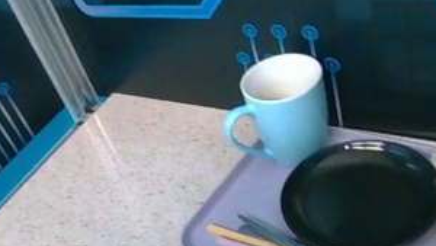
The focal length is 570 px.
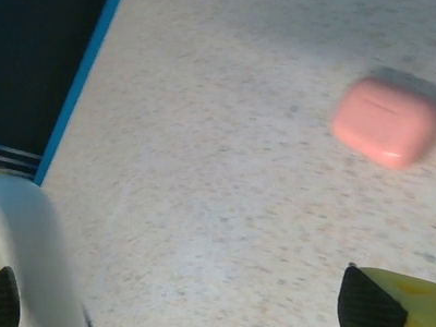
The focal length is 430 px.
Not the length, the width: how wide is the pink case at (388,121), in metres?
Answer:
0.056
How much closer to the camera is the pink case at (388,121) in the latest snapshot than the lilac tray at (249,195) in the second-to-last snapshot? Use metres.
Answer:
0.380
